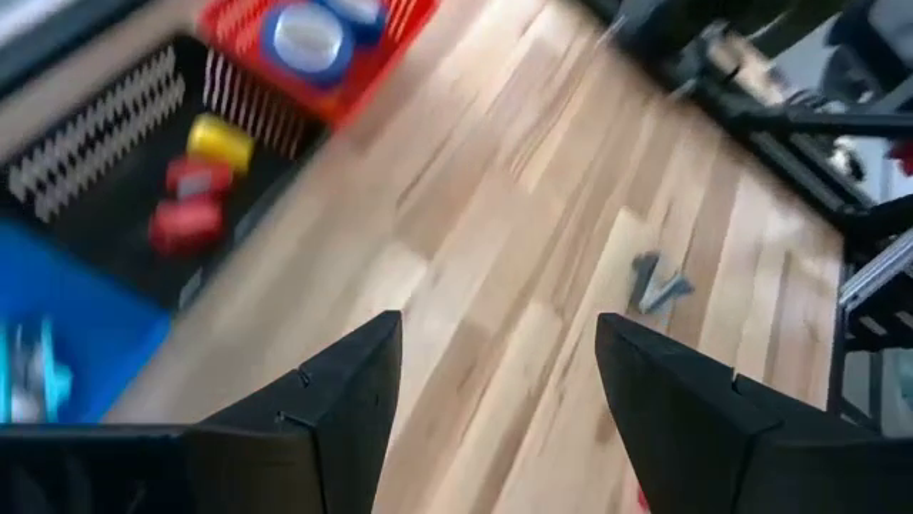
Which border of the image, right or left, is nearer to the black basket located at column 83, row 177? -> left
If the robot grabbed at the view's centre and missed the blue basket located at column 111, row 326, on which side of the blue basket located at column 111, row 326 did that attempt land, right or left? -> right
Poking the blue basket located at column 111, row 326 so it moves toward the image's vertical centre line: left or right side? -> left
